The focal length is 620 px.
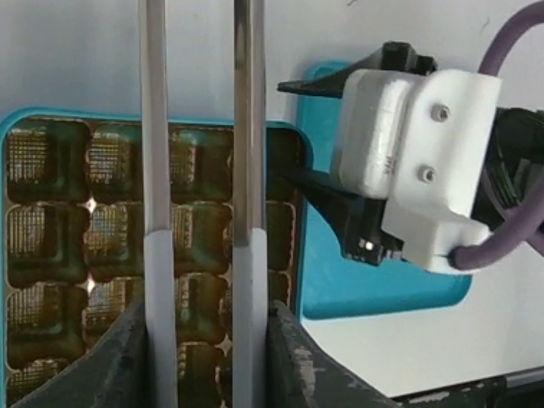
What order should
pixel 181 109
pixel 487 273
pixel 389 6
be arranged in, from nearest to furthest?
pixel 181 109 → pixel 389 6 → pixel 487 273

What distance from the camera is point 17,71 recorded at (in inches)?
13.17

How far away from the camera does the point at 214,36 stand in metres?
0.40

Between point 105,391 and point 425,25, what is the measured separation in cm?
45.8

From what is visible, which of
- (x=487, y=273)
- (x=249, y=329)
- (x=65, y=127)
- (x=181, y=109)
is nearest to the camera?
(x=249, y=329)

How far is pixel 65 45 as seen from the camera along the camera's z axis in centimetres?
34.7

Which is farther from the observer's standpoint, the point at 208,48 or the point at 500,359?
the point at 500,359

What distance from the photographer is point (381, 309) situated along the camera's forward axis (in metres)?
0.50

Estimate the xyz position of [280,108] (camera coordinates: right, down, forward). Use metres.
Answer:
(0.004, -0.065, 0.428)

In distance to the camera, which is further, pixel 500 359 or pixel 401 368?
pixel 500 359

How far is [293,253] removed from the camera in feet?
1.24

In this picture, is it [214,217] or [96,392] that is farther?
[214,217]

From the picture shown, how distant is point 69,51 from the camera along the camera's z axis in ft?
1.14

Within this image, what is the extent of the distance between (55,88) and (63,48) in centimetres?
2.3

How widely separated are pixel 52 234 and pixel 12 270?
0.088 feet

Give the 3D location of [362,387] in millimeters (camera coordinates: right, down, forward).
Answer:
(13, 27, 93)

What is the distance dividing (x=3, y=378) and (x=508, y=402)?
47.8 cm

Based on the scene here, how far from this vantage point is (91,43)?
1.164 feet

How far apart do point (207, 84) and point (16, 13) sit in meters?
0.12

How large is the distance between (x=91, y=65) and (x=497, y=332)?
43.5cm

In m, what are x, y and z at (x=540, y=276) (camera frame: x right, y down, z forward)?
(0.253, 0.069, 0.610)

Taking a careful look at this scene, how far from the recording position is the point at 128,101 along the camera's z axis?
1.216 feet

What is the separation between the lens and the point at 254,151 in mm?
131
